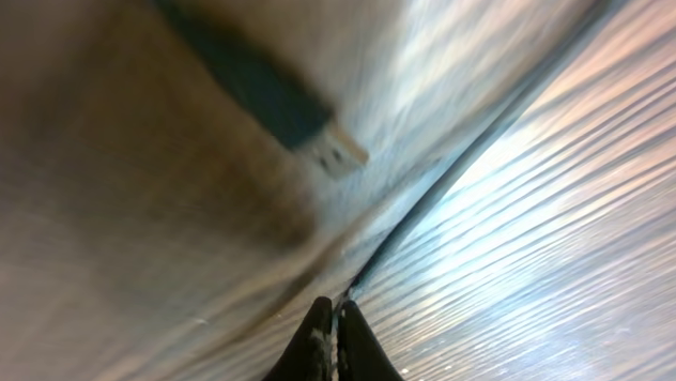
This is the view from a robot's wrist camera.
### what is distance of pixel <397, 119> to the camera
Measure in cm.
8.8cm.

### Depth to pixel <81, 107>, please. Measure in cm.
7.8cm.

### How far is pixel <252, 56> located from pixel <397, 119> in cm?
3.8cm.

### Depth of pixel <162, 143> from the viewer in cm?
8.4cm.

